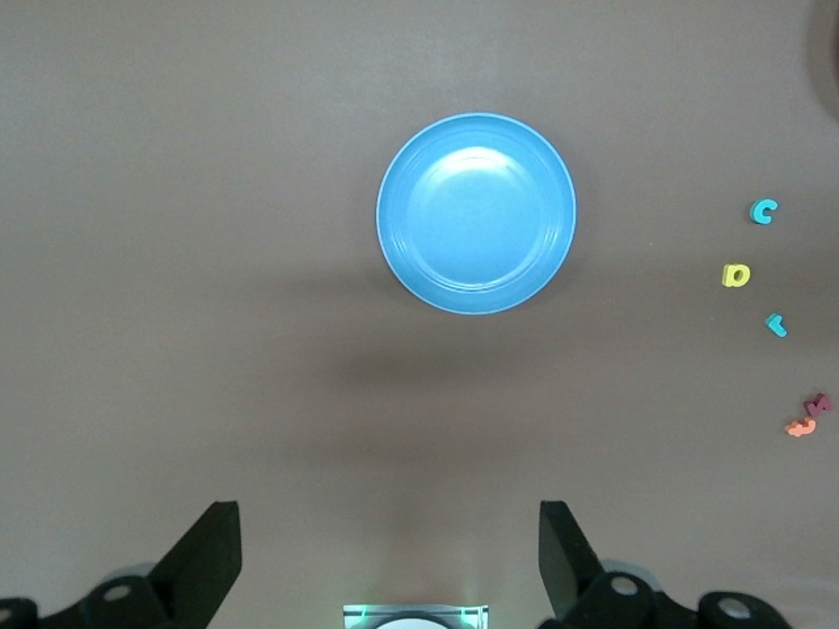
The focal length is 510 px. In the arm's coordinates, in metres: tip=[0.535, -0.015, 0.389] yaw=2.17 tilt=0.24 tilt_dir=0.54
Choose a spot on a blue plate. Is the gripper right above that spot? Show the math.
Blue plate: at (477, 211)
Going straight down, the gripper lands at: (417, 262)
Offset right in the image ≈ 0.061 m
Offset up in the image ≈ 0.050 m
Image right, in the arm's axes = (cos(yaw), sin(yaw)) = (cos(2.17), sin(2.17)) = (-0.564, 0.826)
Image up, in the arm's axes = (-sin(yaw), cos(yaw)) = (-0.826, -0.564)
Move = offset right × image right + offset up × image up = 0.061 × (-0.564, 0.826) + 0.050 × (-0.826, -0.564) = (-0.076, 0.022) m
New position = tip + move = (0.535, -0.015) + (-0.076, 0.022) = (0.459, 0.007) m
Distance to move = √((-0.076)² + 0.022²) = 0.079 m
Lined up (within 0.02 m)? 0.079 ≥ 0.02, so no
